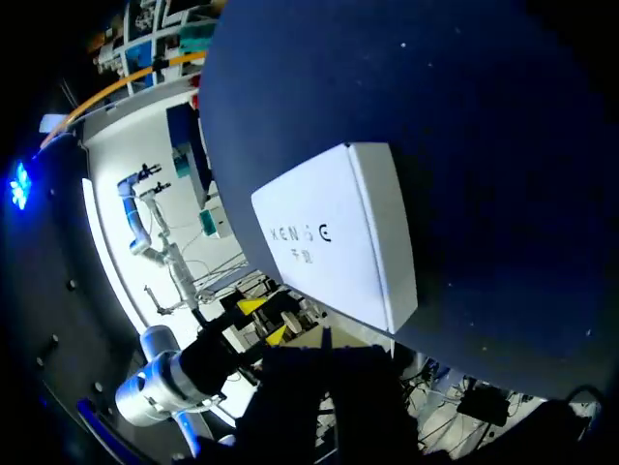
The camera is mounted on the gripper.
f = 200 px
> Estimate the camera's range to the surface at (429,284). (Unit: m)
0.149 meters
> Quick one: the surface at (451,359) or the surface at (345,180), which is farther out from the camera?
The surface at (451,359)
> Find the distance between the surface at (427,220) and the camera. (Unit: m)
0.129 meters
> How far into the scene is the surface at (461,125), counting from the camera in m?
0.079 meters
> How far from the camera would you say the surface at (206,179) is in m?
1.070 meters
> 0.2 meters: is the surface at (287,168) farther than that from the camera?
Yes
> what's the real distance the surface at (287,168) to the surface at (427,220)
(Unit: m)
0.179 meters
